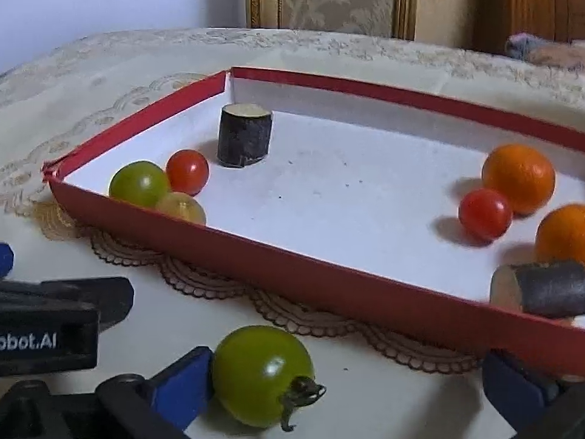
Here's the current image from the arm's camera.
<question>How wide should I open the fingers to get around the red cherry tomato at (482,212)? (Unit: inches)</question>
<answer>1.1</answer>
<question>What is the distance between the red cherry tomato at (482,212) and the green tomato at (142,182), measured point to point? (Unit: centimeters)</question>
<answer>17.3</answer>
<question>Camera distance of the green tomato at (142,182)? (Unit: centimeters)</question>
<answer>21.4</answer>
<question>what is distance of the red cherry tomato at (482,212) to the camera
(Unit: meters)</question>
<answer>0.216</answer>
